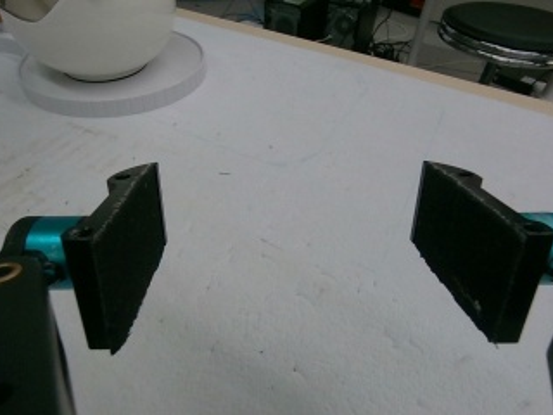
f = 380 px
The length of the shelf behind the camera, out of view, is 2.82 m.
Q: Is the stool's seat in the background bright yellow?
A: No, it's dark.
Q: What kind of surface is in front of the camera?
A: It is a white tabletop with some faint marks and a light tan edge.
Q: Which of the surface at (462, 248) and the surface at (196, 357) is at the greater distance from the camera?
A: the surface at (196, 357)
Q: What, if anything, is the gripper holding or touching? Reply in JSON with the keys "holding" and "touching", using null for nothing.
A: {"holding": null, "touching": null}
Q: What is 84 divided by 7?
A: It's 12.
Q: The surface at (476, 331) or the bowl at (95, 40), farther from camera?
A: the bowl at (95, 40)
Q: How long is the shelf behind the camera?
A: 2.82 m
